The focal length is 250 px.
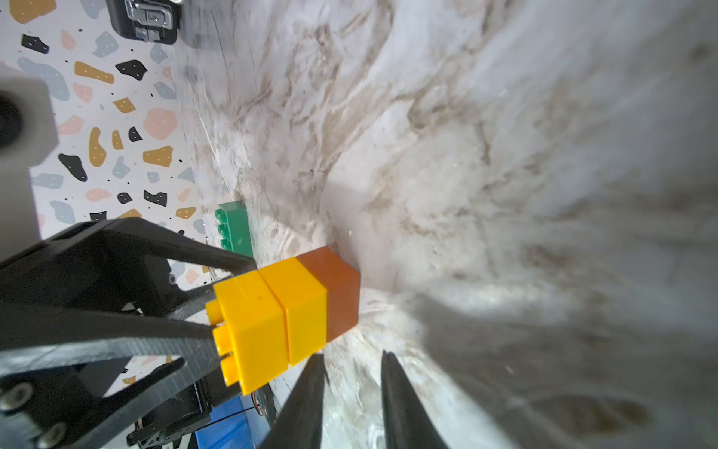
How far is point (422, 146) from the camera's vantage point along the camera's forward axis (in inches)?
3.16

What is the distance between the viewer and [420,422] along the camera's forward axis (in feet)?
0.20

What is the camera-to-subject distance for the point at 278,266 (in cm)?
12.4

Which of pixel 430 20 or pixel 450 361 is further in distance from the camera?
pixel 450 361

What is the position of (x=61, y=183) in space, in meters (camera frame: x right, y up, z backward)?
(-0.532, 0.066, -0.456)

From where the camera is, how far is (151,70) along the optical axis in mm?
488

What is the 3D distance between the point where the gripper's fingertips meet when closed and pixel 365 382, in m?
0.06

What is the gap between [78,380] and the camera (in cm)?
11.1

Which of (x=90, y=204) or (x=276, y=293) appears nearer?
(x=276, y=293)

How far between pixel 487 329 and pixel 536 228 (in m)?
0.03

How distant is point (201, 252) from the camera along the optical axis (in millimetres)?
143

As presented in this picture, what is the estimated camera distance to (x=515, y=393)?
0.07m

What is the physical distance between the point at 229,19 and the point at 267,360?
214 mm

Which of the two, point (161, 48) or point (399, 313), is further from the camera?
point (161, 48)

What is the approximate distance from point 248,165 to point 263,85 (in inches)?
3.07

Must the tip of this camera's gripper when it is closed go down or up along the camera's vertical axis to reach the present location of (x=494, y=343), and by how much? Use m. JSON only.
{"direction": "up", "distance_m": 0.017}

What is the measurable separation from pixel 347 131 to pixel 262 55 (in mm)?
93

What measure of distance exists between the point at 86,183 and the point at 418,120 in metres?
0.66

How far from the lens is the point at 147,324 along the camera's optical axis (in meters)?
0.10

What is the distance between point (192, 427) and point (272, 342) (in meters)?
0.40

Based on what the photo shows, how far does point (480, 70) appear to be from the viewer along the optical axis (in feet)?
0.20

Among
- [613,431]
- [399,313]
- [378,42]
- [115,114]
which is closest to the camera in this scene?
[613,431]

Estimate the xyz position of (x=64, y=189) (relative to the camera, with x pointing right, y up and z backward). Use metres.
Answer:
(-0.532, 0.057, -0.461)

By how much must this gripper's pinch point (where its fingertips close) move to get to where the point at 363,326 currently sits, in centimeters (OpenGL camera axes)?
(0.4, 0.1, -3.4)

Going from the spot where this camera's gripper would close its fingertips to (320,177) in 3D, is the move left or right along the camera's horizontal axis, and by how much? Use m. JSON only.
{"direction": "left", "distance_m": 0.018}

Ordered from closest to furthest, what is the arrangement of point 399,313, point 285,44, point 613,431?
point 613,431 < point 399,313 < point 285,44

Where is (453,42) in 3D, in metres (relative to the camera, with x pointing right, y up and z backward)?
(0.026, 0.044, -0.066)
